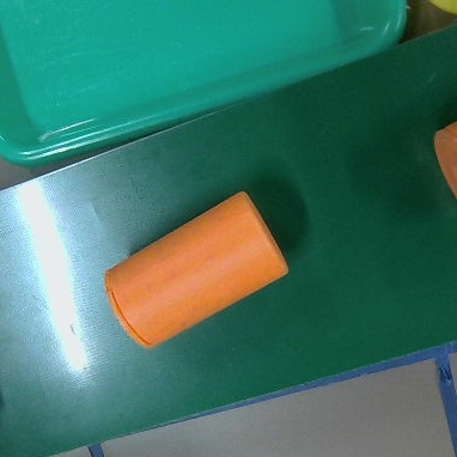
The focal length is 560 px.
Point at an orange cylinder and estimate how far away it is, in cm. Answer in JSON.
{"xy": [221, 256], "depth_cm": 24.1}
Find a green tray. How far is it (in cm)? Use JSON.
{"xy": [71, 77], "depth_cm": 35.0}
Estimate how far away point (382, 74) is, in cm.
27.0
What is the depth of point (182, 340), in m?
0.302
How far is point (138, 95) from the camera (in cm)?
34.8
